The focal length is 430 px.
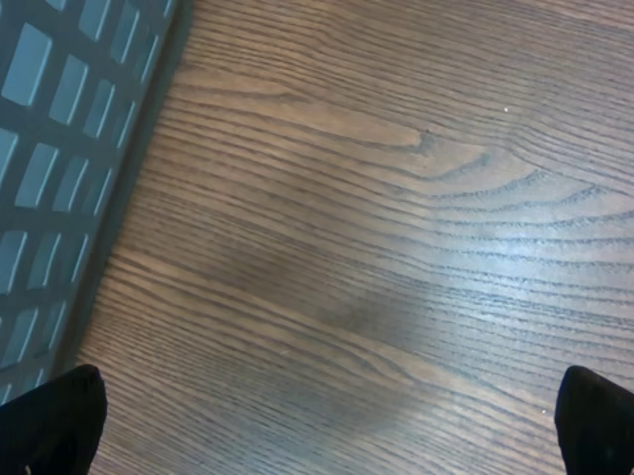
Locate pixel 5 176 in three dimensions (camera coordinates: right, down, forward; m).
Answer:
(-0.111, -0.022, 0.154)

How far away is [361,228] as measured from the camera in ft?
0.820

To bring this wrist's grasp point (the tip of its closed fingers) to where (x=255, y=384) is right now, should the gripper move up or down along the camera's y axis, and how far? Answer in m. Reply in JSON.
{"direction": "down", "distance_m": 0.053}

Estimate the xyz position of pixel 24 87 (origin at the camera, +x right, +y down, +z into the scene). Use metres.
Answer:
(-0.102, -0.052, 0.150)

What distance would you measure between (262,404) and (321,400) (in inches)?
1.38

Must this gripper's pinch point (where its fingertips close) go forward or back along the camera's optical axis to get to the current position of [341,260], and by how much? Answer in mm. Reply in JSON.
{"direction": "forward", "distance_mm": 155}

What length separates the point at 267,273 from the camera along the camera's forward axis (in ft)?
0.837

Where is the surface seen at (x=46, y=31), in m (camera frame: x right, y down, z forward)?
(-0.095, -0.073, 0.152)

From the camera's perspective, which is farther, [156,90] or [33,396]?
[156,90]

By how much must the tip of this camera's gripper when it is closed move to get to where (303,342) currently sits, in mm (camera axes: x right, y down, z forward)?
(-9, 27, 155)

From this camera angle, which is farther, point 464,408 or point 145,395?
point 145,395

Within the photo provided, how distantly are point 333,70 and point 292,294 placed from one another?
0.448 feet

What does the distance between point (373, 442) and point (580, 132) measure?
21.2 centimetres

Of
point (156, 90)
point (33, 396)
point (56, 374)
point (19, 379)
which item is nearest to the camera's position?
point (33, 396)

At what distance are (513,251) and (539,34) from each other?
0.417 ft

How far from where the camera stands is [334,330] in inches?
9.77

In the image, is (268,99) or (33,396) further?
(268,99)

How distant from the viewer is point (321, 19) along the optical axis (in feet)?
0.857

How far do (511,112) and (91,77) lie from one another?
21.7 cm

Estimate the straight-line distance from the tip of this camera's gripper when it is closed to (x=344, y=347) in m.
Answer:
0.155

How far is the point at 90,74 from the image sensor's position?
183mm

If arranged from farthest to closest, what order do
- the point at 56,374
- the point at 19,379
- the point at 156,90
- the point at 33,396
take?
the point at 156,90 > the point at 56,374 > the point at 19,379 > the point at 33,396

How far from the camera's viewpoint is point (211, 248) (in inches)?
10.24

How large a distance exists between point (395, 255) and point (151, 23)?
0.585 ft

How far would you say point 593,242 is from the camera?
234 millimetres

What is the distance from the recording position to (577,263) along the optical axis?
9.23 inches

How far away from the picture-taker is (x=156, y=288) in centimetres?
26.3
